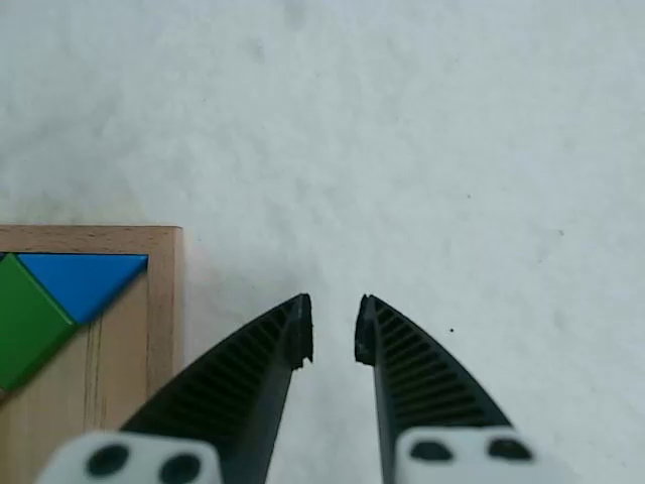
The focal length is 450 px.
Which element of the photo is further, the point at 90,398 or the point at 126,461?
the point at 90,398

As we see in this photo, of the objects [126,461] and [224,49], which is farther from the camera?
[224,49]

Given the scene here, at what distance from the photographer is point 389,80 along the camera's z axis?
166mm

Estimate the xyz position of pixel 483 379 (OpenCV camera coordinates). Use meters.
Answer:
(0.052, 0.048, 0.159)

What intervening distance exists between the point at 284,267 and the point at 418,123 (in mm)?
71

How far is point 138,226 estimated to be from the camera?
6.32 inches

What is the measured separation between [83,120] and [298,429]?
0.454 feet

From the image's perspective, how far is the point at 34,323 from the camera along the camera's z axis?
156 mm

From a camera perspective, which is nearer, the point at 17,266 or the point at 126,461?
the point at 126,461

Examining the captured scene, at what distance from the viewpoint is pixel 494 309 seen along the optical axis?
6.30 inches

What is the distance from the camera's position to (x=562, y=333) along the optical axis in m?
0.158

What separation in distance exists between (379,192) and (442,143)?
2.9 centimetres

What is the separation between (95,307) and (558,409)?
6.43 inches

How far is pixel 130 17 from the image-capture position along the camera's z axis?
0.564 ft

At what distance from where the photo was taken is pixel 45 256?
0.158 metres

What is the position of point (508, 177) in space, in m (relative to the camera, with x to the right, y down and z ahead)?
(0.062, -0.023, 0.162)

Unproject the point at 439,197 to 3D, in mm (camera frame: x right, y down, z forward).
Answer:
(38, -16, 163)

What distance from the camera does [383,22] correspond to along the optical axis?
16.8cm

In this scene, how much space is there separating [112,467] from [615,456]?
0.159 metres

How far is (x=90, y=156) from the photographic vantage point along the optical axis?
170 mm

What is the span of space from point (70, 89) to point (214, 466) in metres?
0.157
